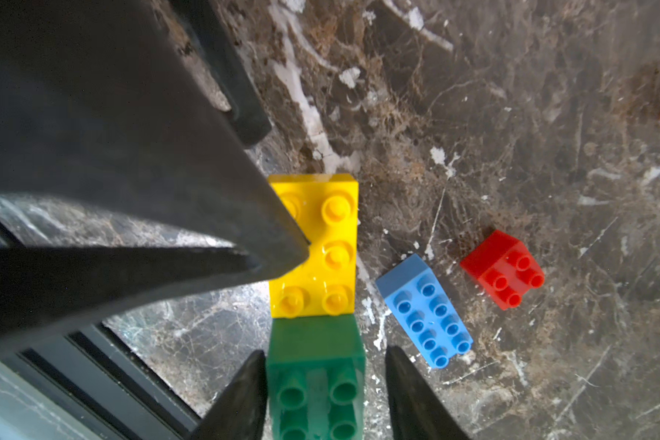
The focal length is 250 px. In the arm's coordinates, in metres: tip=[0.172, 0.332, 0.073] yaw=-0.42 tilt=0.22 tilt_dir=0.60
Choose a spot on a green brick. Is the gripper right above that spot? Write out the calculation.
Green brick: pixel (316, 350)
Where the gripper would land: (328, 363)
Error right in the image ≈ -0.004 m
Error up in the image ≈ 0.015 m
Image right, in the arm's axes = (cos(yaw), sin(yaw)) = (cos(-0.42), sin(-0.42)) = (0.913, -0.408)
Image up, in the arm's axes = (-sin(yaw), cos(yaw)) = (0.408, 0.913)
Move = error right × image right + error up × image up = -0.004 × (0.913, -0.408) + 0.015 × (0.408, 0.913) = (0.002, 0.015) m
Goal = tip + move = (0.172, 0.332) + (0.002, 0.015) = (0.174, 0.347) m
Distance to move = √(0.002² + 0.015²) = 0.015 m
Lined up (within 0.02 m)? 0.015 < 0.02, so yes
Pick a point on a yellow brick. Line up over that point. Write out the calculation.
Yellow brick: pixel (319, 198)
Where the gripper would land: (328, 363)
Error right in the image ≈ -0.002 m
Error up in the image ≈ 0.059 m
Image right, in the arm's axes = (cos(yaw), sin(yaw)) = (cos(-0.42), sin(-0.42)) = (0.913, -0.408)
Image up, in the arm's axes = (-sin(yaw), cos(yaw)) = (0.408, 0.913)
Move = error right × image right + error up × image up = -0.002 × (0.913, -0.408) + 0.059 × (0.408, 0.913) = (0.022, 0.055) m
Goal = tip + move = (0.172, 0.332) + (0.022, 0.055) = (0.194, 0.387) m
Distance to move = √(0.022² + 0.055²) = 0.059 m
Lined up before moving (within 0.02 m)? 0.059 ≥ 0.02, so no
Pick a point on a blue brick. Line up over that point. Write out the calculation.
Blue brick: pixel (415, 296)
Where the gripper would land: (328, 363)
Error right in the image ≈ 0.057 m
Error up in the image ≈ -0.004 m
Image right, in the arm's axes = (cos(yaw), sin(yaw)) = (cos(-0.42), sin(-0.42)) = (0.913, -0.408)
Image up, in the arm's axes = (-sin(yaw), cos(yaw)) = (0.408, 0.913)
Move = error right × image right + error up × image up = 0.057 × (0.913, -0.408) + (-0.004) × (0.408, 0.913) = (0.050, -0.027) m
Goal = tip + move = (0.172, 0.332) + (0.050, -0.027) = (0.222, 0.305) m
Distance to move = √(0.050² + (-0.027)²) = 0.057 m
Lined up before moving (within 0.02 m)? 0.057 ≥ 0.02, so no
